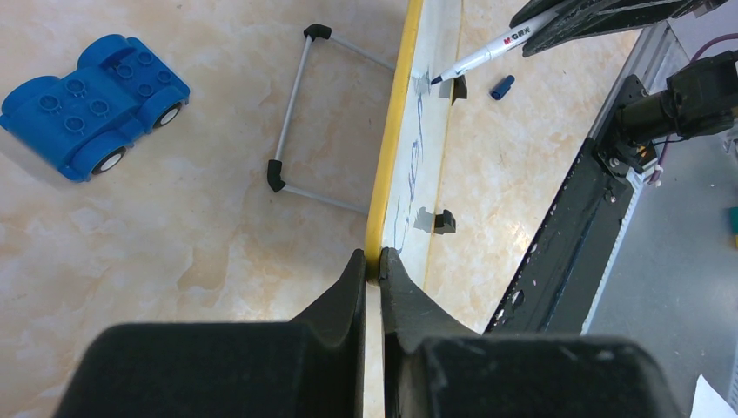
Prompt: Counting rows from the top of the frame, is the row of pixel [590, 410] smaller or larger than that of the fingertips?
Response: The row number is larger for pixel [590, 410].

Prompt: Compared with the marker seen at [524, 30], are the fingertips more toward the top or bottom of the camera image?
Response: The fingertips are nearer the bottom of the camera image than the marker seen at [524, 30].

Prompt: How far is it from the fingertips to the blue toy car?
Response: The fingertips are 19.5 cm from the blue toy car.

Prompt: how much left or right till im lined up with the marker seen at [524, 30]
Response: Just about 8.2 cm right.

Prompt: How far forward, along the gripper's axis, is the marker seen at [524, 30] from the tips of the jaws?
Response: Still 12.6 cm.

